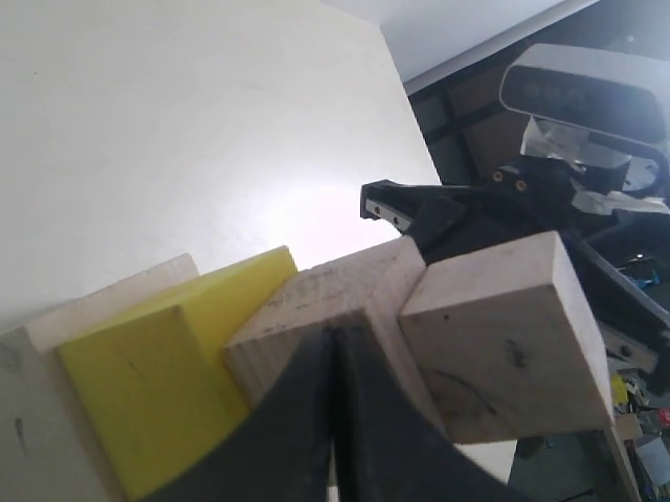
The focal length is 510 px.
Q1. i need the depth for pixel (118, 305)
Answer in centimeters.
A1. 19.4 cm.

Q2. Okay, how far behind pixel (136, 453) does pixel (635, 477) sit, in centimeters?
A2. 153.1 cm.

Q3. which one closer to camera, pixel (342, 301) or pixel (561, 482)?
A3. Pixel (342, 301).

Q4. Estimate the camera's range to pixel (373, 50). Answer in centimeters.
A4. 82.0 cm.

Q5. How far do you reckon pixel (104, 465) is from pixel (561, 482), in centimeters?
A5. 319.5 cm.

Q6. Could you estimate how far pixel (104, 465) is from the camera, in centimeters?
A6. 17.0 cm.

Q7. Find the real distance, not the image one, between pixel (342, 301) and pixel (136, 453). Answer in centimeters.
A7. 9.0 cm.

